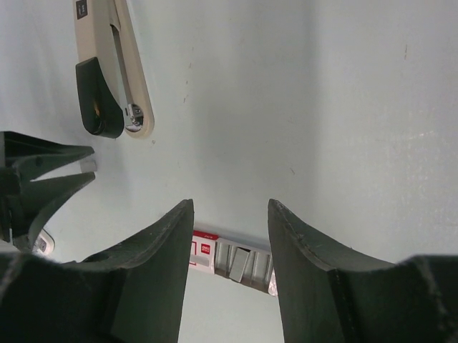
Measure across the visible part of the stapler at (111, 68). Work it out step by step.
Physical size ~ 6.1 cm
Edge pixels: (76, 72), (141, 65)
Size in the image = sqrt((141 - 76)**2 + (72 - 65)**2) = 65 px
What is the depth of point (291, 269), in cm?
9.0
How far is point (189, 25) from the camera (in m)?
0.247
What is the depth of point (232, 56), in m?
0.237
